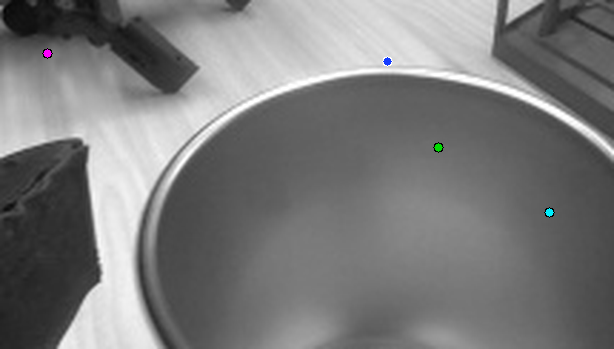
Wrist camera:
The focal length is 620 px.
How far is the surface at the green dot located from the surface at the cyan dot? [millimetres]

~28 mm

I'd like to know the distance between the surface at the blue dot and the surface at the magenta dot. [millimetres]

Looks like 199 mm.

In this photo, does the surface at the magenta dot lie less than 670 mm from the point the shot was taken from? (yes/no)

yes

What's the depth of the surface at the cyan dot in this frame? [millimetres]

Around 123 mm.

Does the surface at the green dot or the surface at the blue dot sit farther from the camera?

The surface at the blue dot, by depth.

